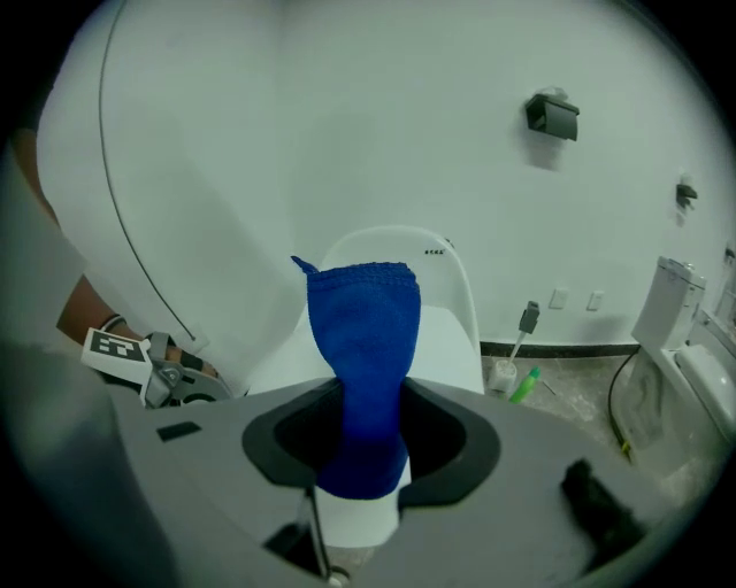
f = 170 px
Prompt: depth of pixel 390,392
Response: 94 millimetres

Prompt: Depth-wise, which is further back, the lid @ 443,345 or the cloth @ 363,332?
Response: The lid

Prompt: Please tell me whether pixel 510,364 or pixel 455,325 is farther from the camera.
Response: Pixel 510,364

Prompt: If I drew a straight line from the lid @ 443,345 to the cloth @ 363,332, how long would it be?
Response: 241 millimetres

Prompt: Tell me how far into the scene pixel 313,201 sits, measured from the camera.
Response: 705 millimetres

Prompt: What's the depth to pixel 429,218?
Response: 598 millimetres

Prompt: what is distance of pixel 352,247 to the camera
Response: 449 millimetres

